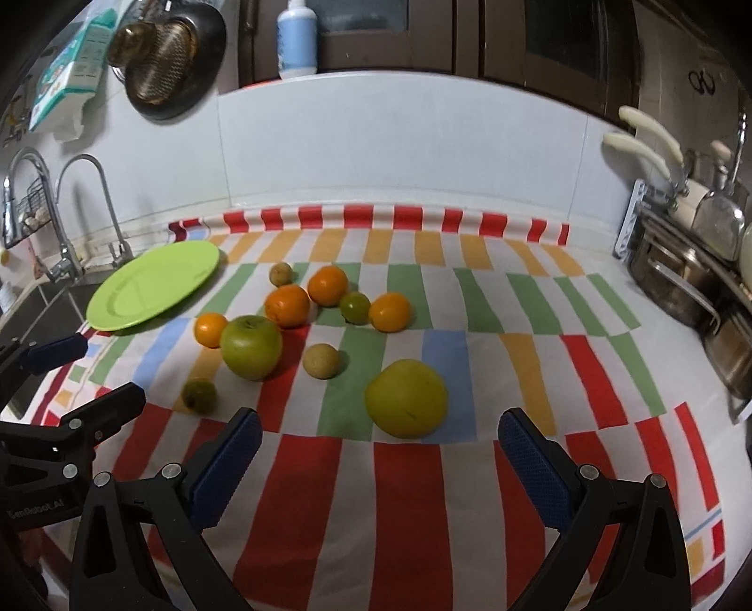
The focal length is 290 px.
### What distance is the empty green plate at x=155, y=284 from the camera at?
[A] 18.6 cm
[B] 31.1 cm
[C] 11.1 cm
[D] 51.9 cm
B

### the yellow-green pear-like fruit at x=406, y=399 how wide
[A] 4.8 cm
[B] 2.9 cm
A

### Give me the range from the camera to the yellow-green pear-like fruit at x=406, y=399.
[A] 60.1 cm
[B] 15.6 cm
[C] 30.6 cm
B

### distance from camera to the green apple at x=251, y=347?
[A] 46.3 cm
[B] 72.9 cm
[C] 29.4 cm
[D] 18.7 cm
D

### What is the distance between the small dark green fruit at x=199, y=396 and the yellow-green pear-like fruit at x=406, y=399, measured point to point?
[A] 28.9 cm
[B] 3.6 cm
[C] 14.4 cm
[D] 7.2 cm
C

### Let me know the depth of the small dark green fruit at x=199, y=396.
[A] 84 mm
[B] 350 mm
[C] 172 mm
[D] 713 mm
C

